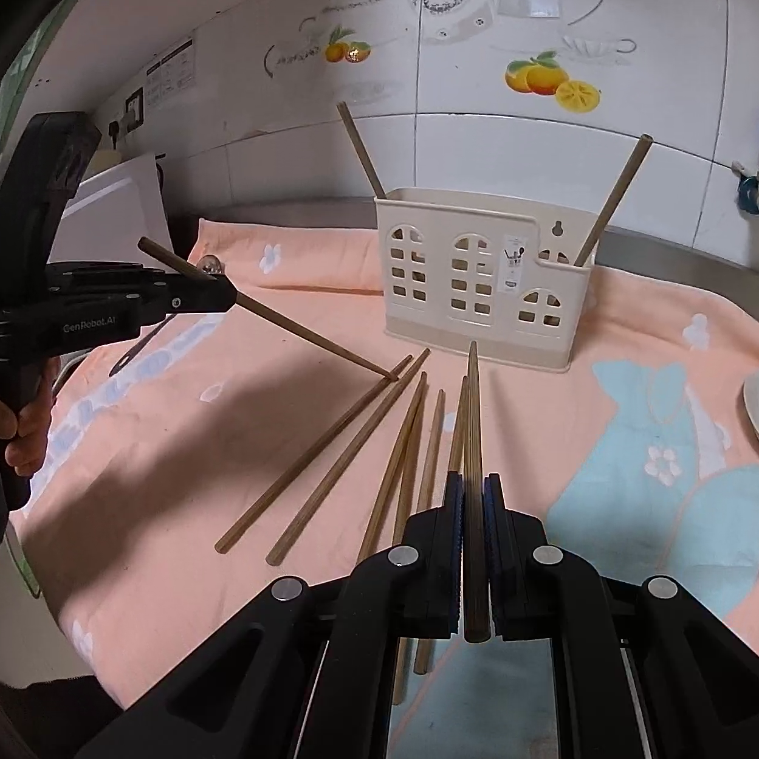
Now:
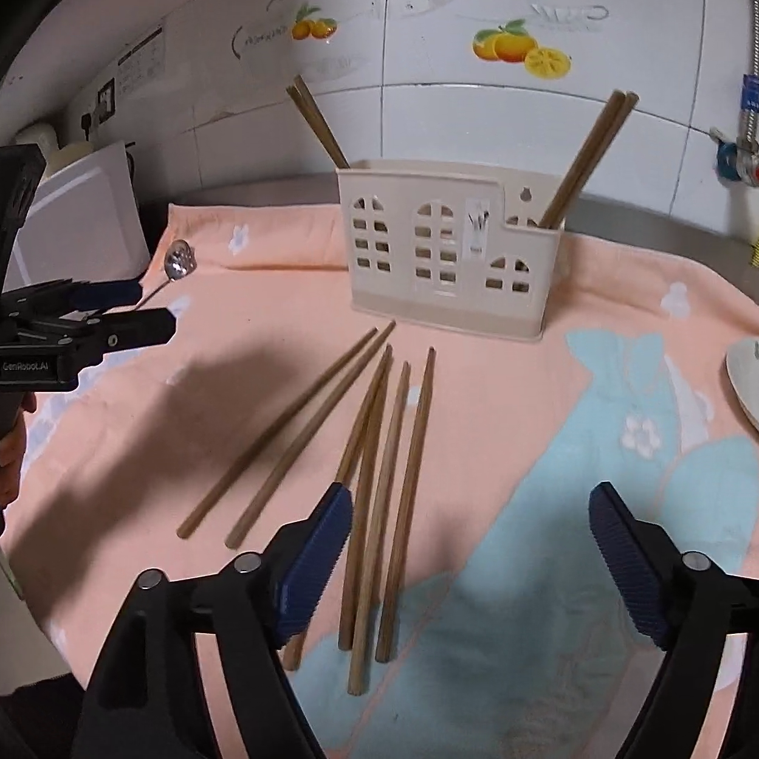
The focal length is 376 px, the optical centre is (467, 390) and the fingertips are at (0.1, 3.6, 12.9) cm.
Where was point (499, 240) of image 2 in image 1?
[533, 275]
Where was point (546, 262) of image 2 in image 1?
[576, 297]
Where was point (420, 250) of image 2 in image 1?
[456, 281]
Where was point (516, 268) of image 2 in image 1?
[548, 302]
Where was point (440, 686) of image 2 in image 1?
[474, 696]
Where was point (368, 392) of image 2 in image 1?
[407, 417]
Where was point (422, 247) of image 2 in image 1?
[458, 279]
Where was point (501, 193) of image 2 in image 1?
[537, 230]
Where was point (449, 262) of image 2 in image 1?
[484, 295]
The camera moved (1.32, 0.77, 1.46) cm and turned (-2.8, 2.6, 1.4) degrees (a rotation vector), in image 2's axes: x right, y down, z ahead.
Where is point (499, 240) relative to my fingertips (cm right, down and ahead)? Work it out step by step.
Match in image 1: (533, 275)
Lens distortion: too large to triangulate
Estimated depth ≈ 27.4 cm
Right of the camera ≈ 2.5 cm
Down from the camera ≈ -11.6 cm
From the fingertips = (right, down, depth) - fingertips = (2.5, -11.6, 27.4) - (0.1, 3.6, 12.9) = (2.4, -15.2, 14.5) cm
Between the fingers? no
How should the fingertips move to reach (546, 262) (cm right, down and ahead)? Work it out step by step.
Match in image 1: (576, 297)
Lens distortion: too large to triangulate
Estimated depth ≈ 28.2 cm
Right of the camera ≈ 6.2 cm
Down from the camera ≈ -10.2 cm
From the fingertips = (right, down, depth) - fingertips = (6.2, -10.2, 28.2) - (0.1, 3.6, 12.9) = (6.1, -13.8, 15.3) cm
Between the fingers? no
